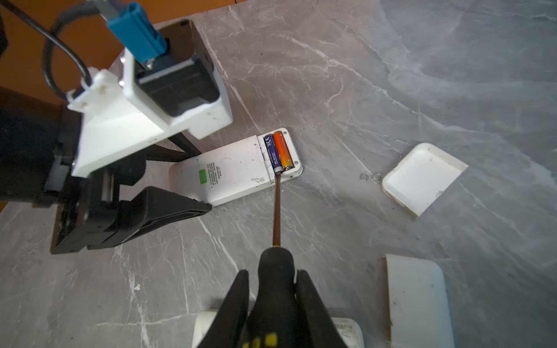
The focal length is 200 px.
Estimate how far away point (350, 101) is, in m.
0.225
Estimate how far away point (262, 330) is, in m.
0.061
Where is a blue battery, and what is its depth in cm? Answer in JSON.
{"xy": [273, 154], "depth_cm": 20.2}
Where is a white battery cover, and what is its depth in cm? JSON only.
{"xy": [422, 177], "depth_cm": 16.6}
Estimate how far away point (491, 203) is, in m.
0.147
